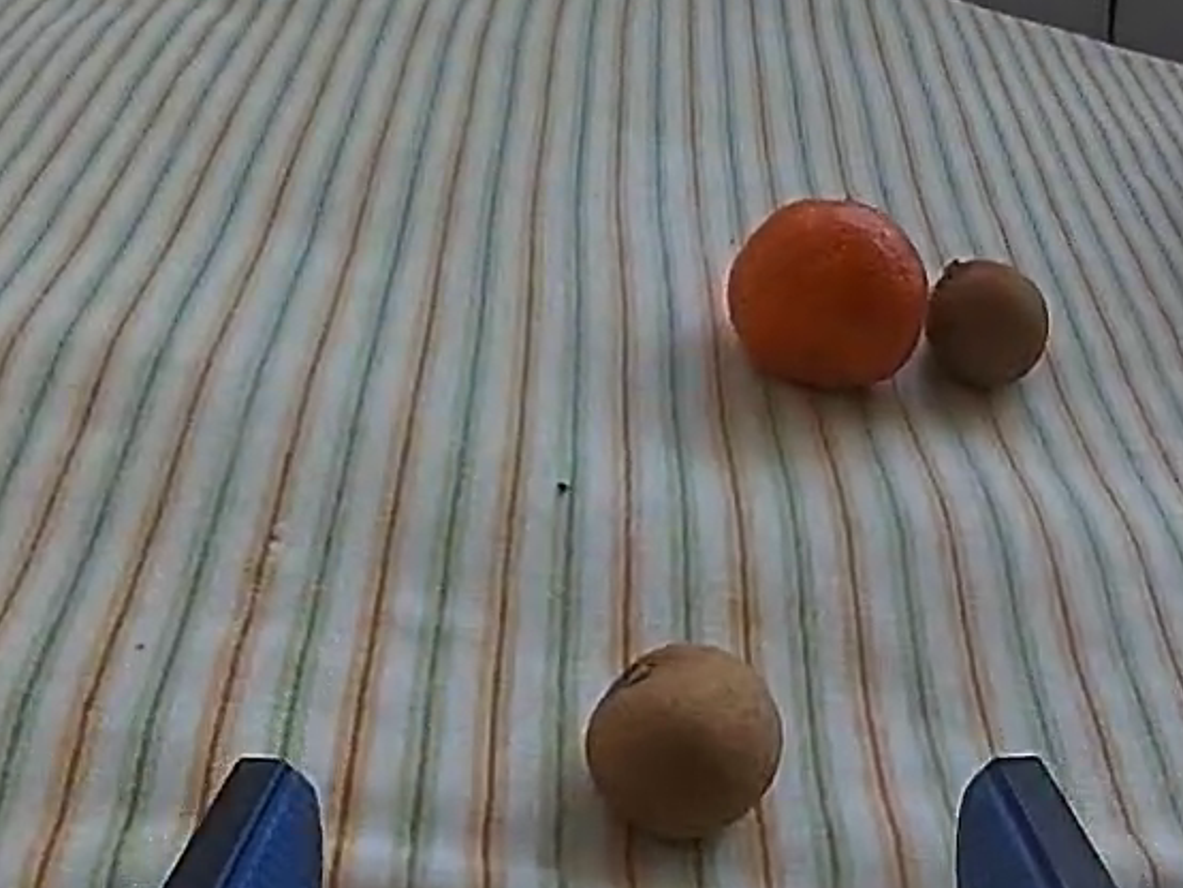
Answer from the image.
Estimate the camera's range to the striped worktop at 28,393. Answer in cm. Leave out the unit. 20.8
Quick one: is the small brown fruit at 684,739 under 6 centimeters wide? yes
How far from the camera would you say the small brown fruit at 684,739 is, in cm? Leave out the unit. 15.7
